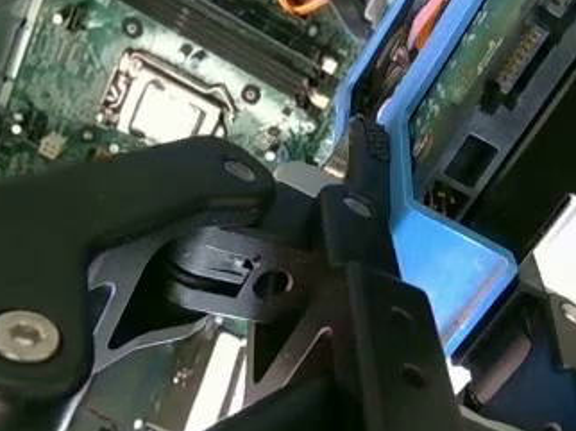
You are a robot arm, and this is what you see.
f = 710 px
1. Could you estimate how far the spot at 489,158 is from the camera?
~13.1 centimeters.
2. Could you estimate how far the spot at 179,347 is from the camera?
~47.3 centimeters.
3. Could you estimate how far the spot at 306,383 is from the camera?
~8.1 centimeters.
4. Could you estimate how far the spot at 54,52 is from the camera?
~43.2 centimeters.
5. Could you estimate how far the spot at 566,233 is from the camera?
~45.4 centimeters.
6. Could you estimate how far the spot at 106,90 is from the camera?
~43.5 centimeters.
